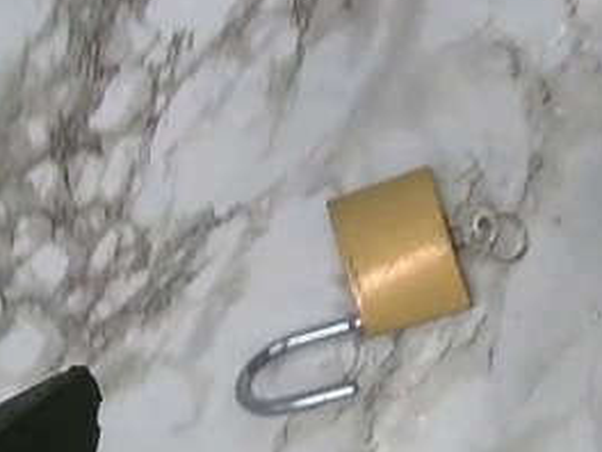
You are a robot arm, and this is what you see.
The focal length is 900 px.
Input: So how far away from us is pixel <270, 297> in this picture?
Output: 17.0 inches.
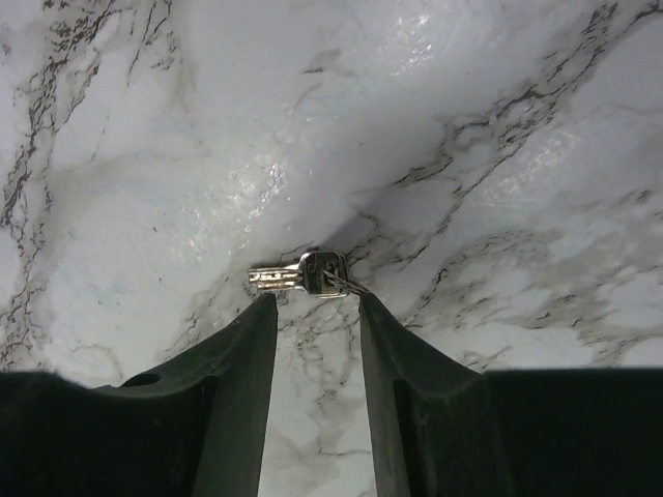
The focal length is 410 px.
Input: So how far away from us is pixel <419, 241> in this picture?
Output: 6.1 inches.
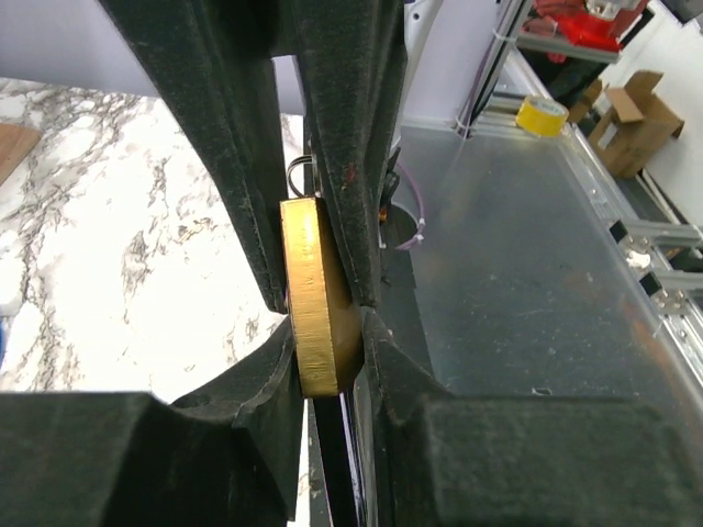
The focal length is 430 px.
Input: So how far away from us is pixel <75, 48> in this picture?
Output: 26.6 inches.
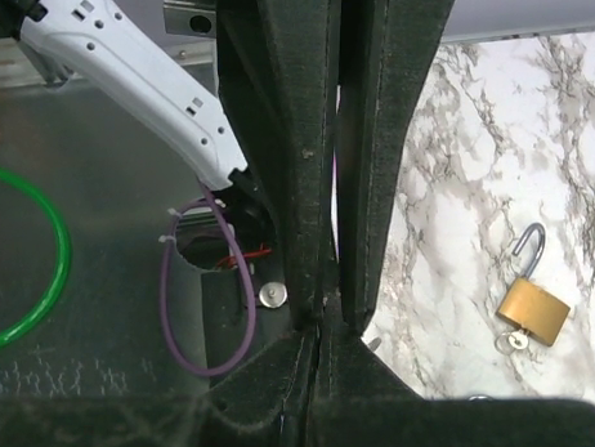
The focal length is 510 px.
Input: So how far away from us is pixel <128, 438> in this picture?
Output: 1.3 inches.
